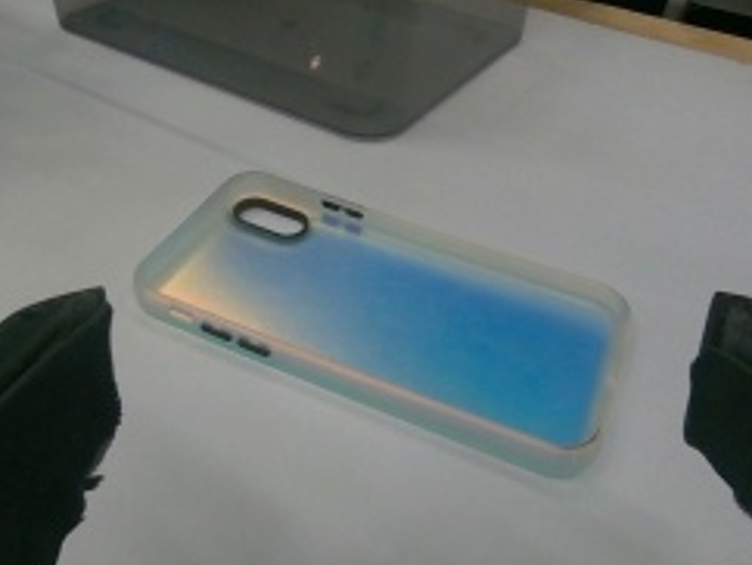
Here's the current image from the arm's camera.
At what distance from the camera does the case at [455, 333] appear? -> around 21.1 cm
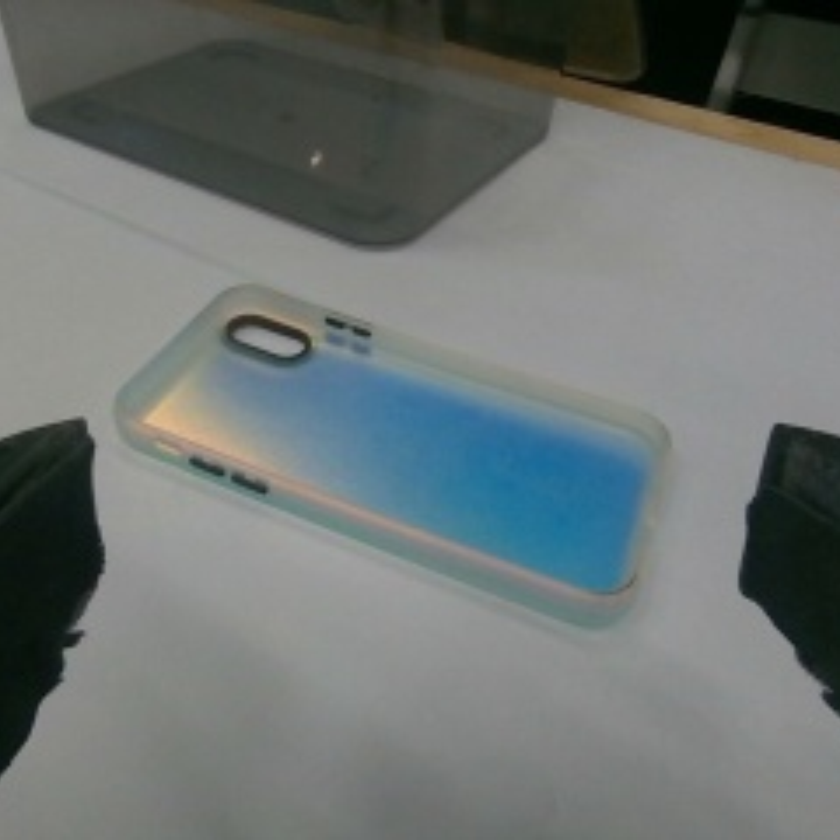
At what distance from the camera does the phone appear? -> around 21.3 cm
